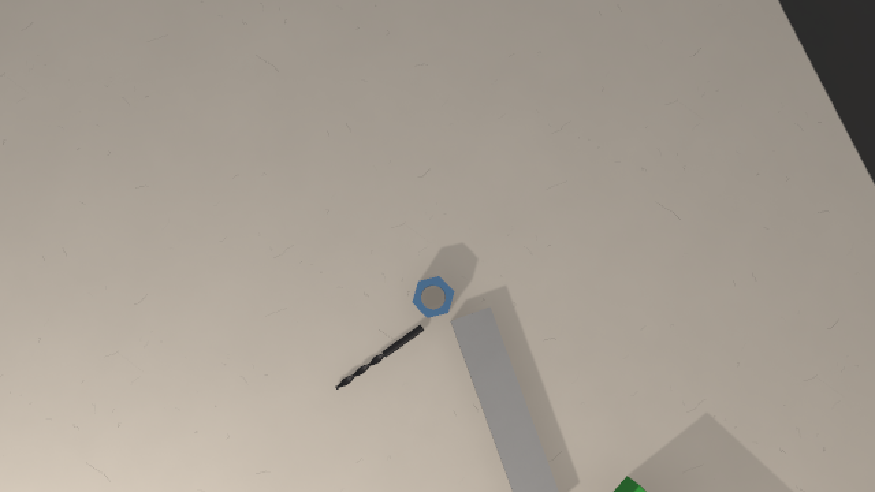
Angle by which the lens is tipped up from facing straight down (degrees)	6
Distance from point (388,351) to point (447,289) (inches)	2.3
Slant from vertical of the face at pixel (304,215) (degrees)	90
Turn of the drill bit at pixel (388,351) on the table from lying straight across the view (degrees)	35
